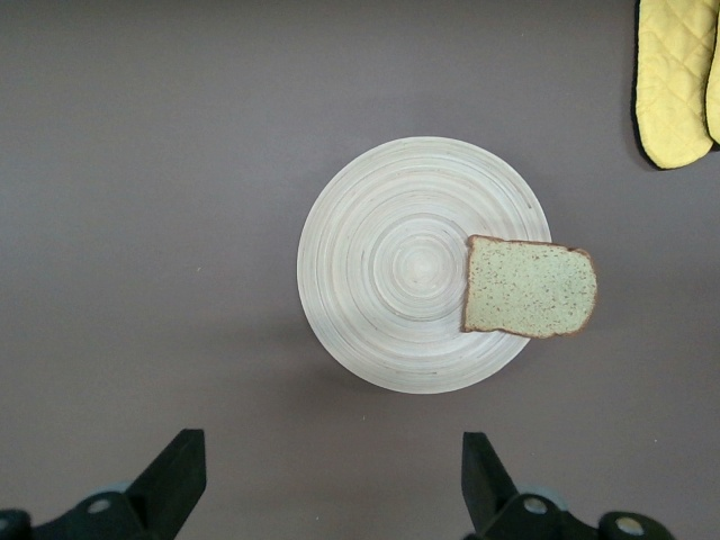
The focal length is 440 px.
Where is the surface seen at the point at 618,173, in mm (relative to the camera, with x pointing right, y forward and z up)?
(315, 535, 125)

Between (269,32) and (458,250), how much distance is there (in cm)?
34.3

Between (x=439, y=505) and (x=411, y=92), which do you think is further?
(x=439, y=505)

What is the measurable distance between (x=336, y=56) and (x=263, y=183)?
17.4 cm

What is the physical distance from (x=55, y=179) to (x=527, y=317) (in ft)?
1.91

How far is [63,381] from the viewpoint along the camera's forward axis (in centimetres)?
54.7

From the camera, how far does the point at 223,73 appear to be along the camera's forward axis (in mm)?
515

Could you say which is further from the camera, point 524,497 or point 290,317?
point 290,317

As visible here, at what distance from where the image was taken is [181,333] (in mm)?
544

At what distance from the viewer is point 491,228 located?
520 millimetres

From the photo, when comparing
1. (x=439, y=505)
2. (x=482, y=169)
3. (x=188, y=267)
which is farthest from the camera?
(x=439, y=505)

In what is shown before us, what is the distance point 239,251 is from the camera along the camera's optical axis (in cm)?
53.7

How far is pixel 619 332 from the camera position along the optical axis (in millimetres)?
555

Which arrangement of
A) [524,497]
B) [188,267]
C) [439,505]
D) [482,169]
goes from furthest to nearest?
[439,505]
[188,267]
[482,169]
[524,497]

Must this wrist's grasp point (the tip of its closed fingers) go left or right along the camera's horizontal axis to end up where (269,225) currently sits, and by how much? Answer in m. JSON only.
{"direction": "left", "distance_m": 0.105}

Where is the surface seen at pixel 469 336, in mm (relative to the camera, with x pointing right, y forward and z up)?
(130, 533, -76)

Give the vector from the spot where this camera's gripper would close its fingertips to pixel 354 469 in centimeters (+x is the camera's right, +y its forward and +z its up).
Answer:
(-0.1, 40.2, -19.2)

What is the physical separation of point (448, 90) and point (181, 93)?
1.047 ft

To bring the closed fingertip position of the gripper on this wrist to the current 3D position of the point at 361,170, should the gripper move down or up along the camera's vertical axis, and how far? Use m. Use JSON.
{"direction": "up", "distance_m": 0.181}

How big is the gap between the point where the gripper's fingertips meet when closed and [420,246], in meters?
0.39

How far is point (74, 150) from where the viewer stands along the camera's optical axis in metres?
0.52

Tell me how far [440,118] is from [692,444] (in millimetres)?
538

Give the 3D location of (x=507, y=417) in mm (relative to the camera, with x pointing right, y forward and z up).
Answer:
(188, 565, -186)

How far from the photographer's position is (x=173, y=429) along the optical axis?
1.823 feet

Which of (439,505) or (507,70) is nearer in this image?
(507,70)

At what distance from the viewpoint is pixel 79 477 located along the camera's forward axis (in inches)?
22.01

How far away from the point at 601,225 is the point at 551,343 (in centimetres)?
16.1
